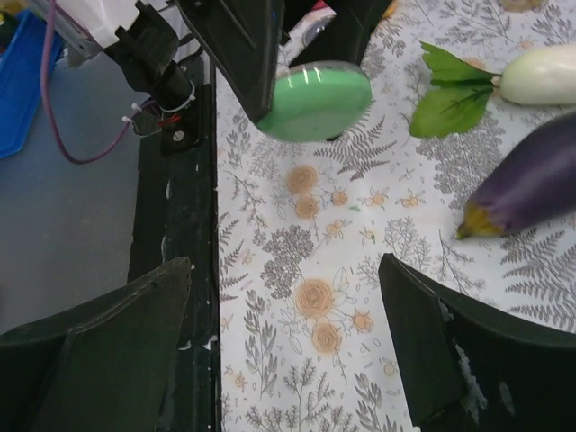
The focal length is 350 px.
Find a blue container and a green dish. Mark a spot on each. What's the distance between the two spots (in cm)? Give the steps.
Blue container: pixel (21, 60), depth: about 71.2 cm
Green dish: pixel (322, 96), depth: about 18.3 cm
Offset in the image plane: about 61.9 cm
Depth offset = 71.2 - 18.3 = 52.9 cm
Distance = sqrt(offset in the image plane^2 + depth offset^2) = sqrt(61.9^2 + 52.9^2) = 81.4 cm
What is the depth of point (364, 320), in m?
0.338
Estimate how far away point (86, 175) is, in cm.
57.9
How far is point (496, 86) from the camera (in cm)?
37.1
